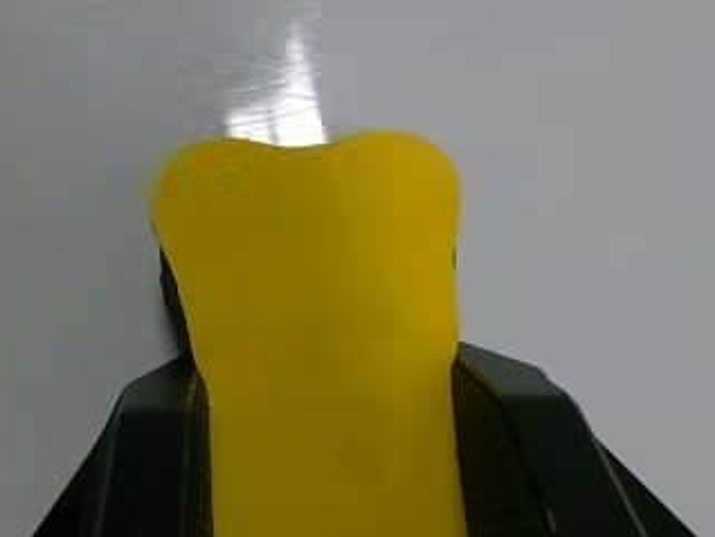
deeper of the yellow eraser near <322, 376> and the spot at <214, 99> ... spot at <214, 99>
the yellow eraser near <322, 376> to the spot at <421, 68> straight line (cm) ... 6.9
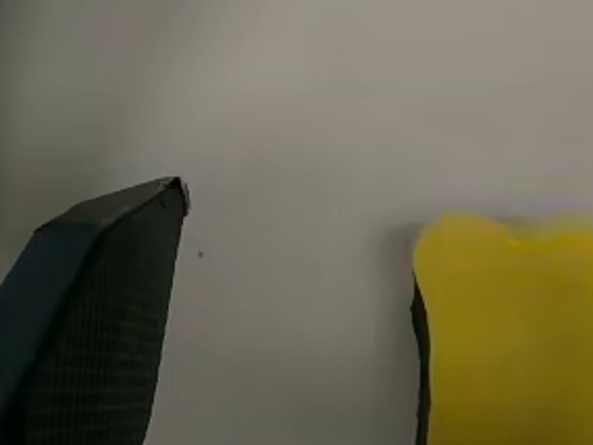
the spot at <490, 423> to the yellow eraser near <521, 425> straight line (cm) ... 0.5
